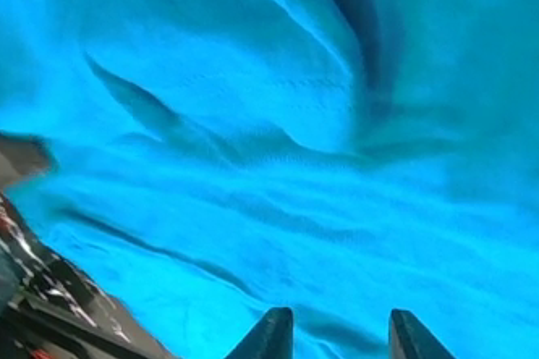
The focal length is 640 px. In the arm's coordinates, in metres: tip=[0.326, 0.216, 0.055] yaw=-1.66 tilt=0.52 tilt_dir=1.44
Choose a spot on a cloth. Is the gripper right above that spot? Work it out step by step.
Cloth: pixel (525, 96)
Spot straight below the gripper: (422, 200)
Error right in the picture ≈ 0.022 m
Error up in the picture ≈ 0.045 m
Picture right, in the arm's axes = (cos(yaw), sin(yaw)) = (cos(-1.66), sin(-1.66)) = (-0.089, -0.996)
Picture up, in the arm's axes = (-sin(yaw), cos(yaw)) = (0.996, -0.089)
Move = error right × picture right + error up × picture up = 0.022 × (-0.089, -0.996) + 0.045 × (0.996, -0.089) = (0.043, -0.026) m
New position = tip + move = (0.326, 0.216) + (0.043, -0.026) = (0.369, 0.190) m
Length of the move = √(0.043² + (-0.026)²) = 0.050 m
Lined up (within 0.02 m)? 0.050 ≥ 0.02, so no
